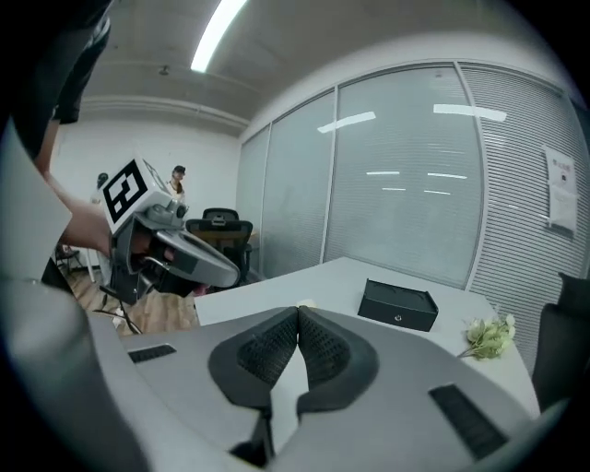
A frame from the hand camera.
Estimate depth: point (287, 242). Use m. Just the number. 1.66
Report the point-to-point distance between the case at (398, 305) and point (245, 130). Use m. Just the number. 3.46
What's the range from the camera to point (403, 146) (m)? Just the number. 0.74
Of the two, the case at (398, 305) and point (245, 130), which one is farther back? point (245, 130)
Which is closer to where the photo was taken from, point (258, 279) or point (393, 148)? point (393, 148)
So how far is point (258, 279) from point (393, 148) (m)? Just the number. 2.37
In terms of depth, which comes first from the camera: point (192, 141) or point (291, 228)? point (291, 228)
